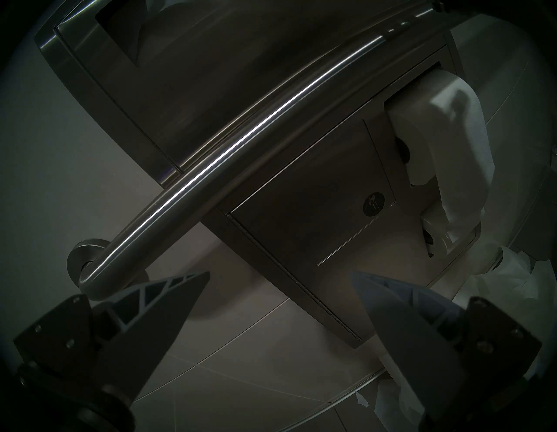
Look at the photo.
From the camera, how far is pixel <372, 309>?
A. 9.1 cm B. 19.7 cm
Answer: A
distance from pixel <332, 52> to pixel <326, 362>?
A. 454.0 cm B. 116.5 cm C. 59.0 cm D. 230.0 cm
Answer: C
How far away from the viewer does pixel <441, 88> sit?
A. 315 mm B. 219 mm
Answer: B
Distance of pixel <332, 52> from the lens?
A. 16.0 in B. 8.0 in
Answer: B
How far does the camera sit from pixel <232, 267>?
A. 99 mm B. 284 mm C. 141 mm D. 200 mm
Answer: B
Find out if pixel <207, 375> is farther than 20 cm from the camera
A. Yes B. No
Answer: A
